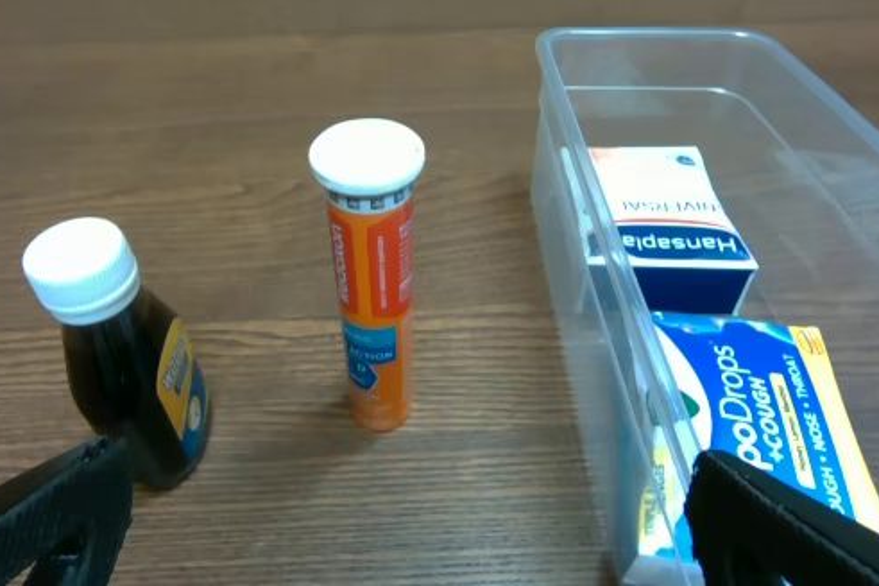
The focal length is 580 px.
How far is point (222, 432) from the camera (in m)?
0.255
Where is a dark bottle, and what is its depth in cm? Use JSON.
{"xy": [138, 382], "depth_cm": 19.6}
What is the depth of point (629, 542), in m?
0.208
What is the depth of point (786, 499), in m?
0.074
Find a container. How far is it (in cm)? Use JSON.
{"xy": [861, 237], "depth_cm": 25.8}
